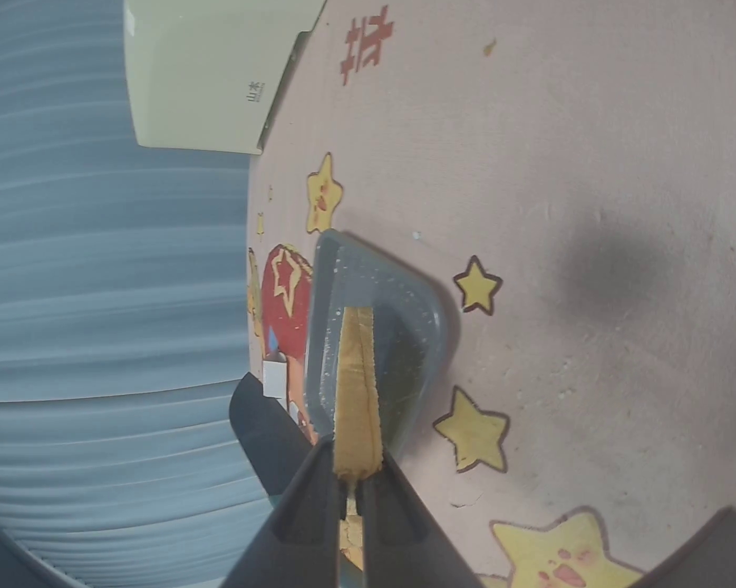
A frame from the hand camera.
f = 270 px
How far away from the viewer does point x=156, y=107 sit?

about 7.6 in

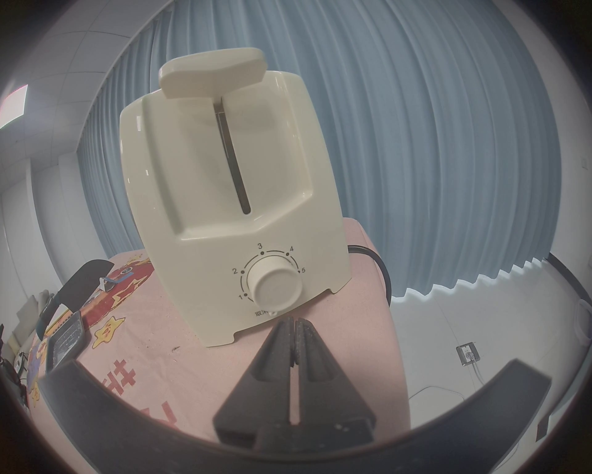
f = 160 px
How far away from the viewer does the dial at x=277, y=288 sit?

about 3.2 in

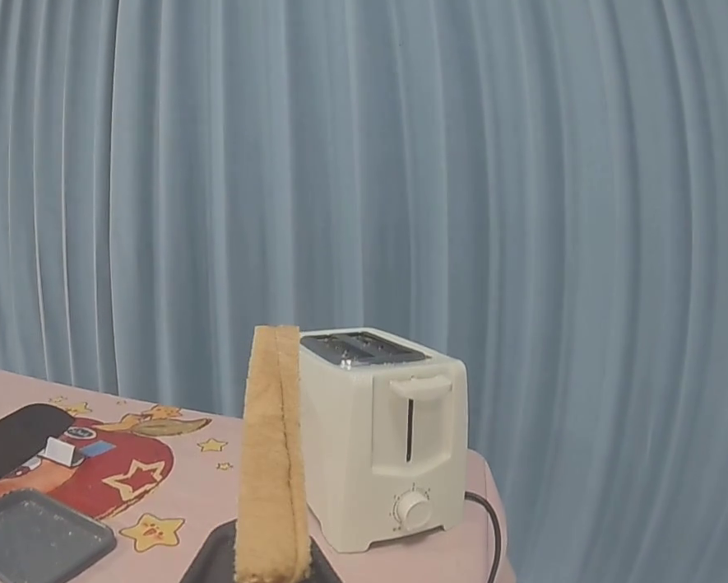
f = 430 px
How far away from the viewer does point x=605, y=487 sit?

about 38.7 in

